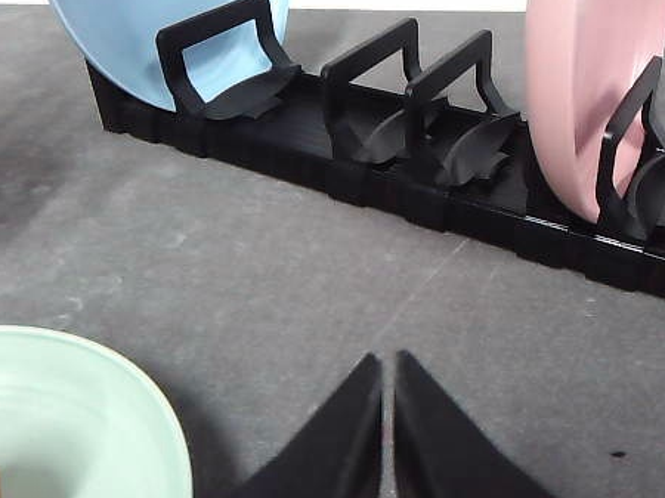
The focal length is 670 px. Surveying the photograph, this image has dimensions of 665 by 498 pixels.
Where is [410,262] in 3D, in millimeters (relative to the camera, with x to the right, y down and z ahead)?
(40, 7, 343)

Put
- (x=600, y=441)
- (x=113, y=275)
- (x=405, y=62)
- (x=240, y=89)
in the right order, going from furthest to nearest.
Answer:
(x=240, y=89)
(x=405, y=62)
(x=113, y=275)
(x=600, y=441)

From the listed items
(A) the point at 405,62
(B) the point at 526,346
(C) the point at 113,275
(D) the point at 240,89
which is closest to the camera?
(B) the point at 526,346

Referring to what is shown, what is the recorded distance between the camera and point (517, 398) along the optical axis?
268mm

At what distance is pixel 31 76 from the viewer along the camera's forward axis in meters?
0.577

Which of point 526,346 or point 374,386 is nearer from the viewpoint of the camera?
point 374,386

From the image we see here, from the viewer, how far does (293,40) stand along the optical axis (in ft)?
2.042

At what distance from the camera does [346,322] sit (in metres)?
0.309

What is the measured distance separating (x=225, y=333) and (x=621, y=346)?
6.91 inches

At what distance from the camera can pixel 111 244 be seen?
1.217 ft

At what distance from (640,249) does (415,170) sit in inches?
4.85

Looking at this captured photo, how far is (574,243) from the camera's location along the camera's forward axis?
1.042 feet

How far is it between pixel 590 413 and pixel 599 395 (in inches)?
0.43

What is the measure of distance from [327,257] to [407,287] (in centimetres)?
4.8

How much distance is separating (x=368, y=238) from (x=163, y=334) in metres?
0.116

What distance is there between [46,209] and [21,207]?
1.6cm

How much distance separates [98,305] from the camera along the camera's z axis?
0.331 metres

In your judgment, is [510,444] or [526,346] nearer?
[510,444]

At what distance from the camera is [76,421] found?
264mm

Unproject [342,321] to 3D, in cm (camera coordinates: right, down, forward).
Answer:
(0.5, 3.3, 31.1)

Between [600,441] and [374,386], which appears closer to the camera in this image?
[374,386]

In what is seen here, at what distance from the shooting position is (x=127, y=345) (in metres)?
0.308

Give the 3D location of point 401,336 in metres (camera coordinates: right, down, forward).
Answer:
(0.031, 0.039, 0.300)
